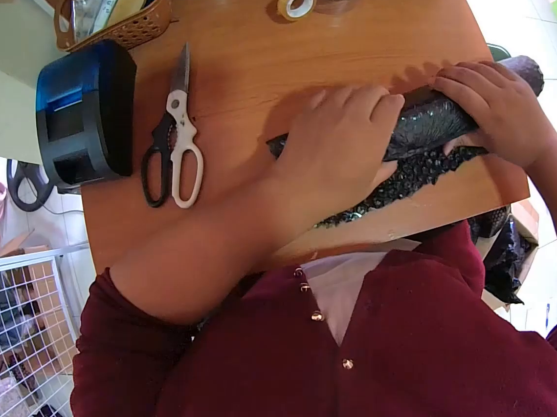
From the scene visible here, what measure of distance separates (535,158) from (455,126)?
9.6cm

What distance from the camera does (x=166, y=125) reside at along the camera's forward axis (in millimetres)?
328

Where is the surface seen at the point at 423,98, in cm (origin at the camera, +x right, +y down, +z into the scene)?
(14.2, -11.1, 26.1)

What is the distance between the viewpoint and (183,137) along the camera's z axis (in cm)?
32.5

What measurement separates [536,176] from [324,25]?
12.54 inches

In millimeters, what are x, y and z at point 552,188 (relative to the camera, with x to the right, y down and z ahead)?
(289, -20, 221)

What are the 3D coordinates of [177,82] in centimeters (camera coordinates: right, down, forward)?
(-12.8, -14.9, 32.7)

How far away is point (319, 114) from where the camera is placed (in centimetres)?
23.8

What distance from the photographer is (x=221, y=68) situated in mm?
333

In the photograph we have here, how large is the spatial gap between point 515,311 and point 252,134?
1.381 metres

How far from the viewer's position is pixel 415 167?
315mm

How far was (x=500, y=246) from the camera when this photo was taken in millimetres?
670

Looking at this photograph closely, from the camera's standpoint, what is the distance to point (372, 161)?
0.775 feet

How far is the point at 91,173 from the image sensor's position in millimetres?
309

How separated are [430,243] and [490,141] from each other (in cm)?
21.7

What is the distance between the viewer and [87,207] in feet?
1.128
